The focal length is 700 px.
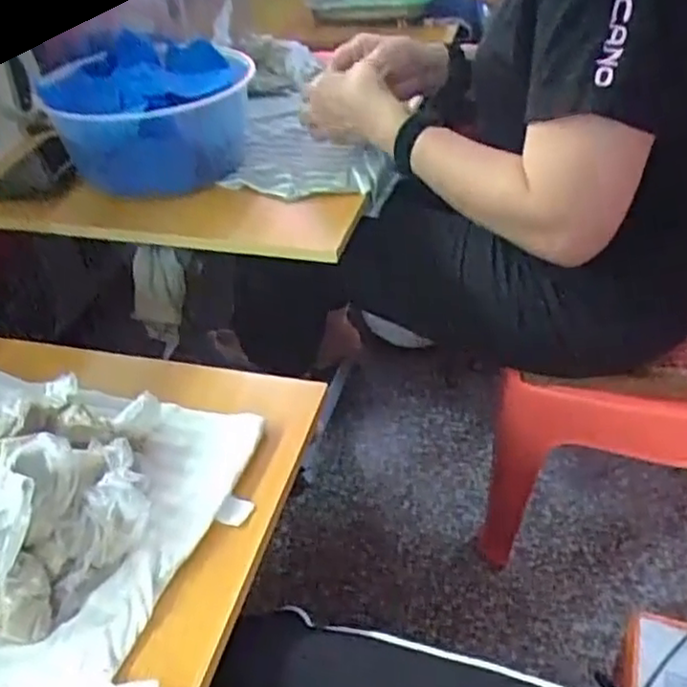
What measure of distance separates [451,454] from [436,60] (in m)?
0.62

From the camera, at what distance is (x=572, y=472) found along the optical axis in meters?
1.12

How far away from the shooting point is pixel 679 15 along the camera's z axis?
57.6 cm

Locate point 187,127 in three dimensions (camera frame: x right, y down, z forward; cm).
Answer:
(-16.1, -22.1, 71.9)

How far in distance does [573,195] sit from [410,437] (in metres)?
0.68

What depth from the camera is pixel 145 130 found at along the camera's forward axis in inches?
27.52

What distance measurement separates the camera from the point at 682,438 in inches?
30.07

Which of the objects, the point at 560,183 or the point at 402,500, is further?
the point at 402,500

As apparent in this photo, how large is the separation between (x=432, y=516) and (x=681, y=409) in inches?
17.45

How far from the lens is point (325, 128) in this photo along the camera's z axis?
748 millimetres

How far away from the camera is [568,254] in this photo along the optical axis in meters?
0.63

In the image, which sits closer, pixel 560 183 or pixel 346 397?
pixel 560 183

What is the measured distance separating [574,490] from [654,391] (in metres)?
0.37

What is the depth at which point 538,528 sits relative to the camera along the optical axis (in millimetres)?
1042

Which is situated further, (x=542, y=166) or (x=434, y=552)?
(x=434, y=552)

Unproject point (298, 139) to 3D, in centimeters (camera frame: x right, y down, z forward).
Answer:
(-5.4, -24.1, 82.5)

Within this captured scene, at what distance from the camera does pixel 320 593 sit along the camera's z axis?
0.97 meters

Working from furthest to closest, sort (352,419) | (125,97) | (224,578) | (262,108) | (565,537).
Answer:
(352,419), (565,537), (262,108), (125,97), (224,578)

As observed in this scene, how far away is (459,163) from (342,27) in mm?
1014

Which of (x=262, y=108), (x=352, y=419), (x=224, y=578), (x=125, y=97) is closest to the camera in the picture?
(x=224, y=578)

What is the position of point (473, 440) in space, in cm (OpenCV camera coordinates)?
(21.9, 16.4, 118.3)

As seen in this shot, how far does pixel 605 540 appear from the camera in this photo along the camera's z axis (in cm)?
101.6

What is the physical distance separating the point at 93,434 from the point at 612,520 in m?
0.83
